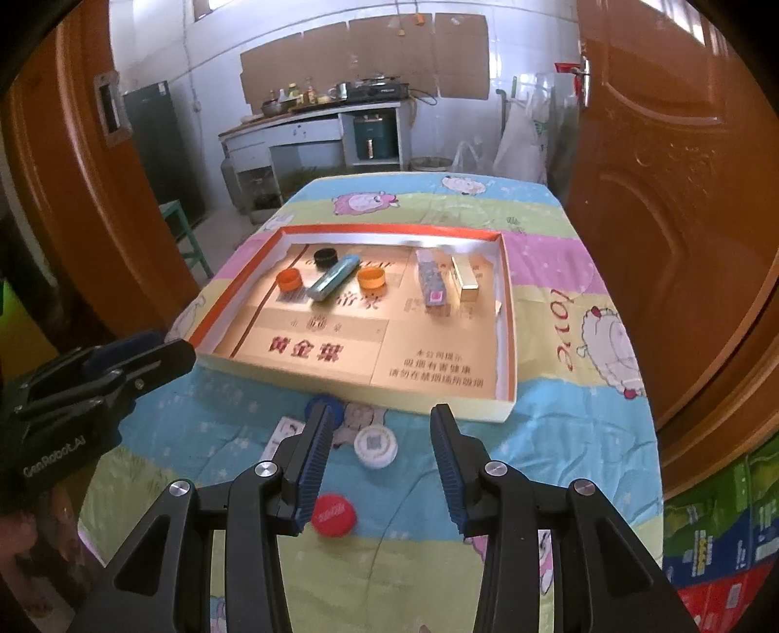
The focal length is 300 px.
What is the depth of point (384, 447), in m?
0.196
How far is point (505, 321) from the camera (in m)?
0.264
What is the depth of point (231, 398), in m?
0.248
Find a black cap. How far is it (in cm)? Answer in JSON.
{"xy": [325, 258], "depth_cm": 35.6}
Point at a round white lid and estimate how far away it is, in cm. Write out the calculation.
Position in the image: (374, 442)
Opposite edges: (357, 456), (395, 437)
Size in pixels = sqrt((395 - 357)^2 + (456 - 437)^2) = 42 px
Real size ≈ 3.0 cm
Depth = focal length * real size / size in pixels = 300 * 3.0 / 42 = 21.4 cm
